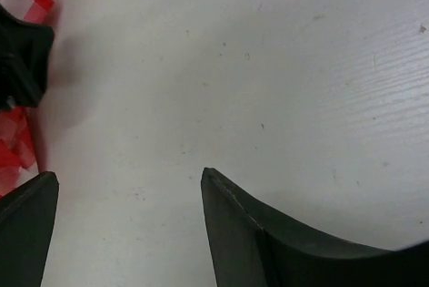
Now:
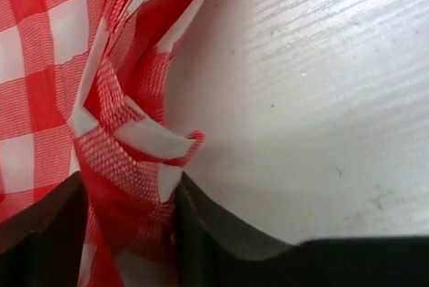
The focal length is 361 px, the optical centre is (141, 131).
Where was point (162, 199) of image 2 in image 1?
moved
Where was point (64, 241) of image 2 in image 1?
on the gripper
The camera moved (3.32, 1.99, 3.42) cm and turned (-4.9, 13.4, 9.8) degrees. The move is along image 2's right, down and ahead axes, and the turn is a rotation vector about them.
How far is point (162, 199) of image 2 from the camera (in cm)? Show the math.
Same point in image 1: it moved, so can't triangulate
Depth: about 11.9 cm
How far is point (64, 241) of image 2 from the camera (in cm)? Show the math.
Same point in image 1: it moves with the camera, so can't triangulate
Depth: about 9.9 cm
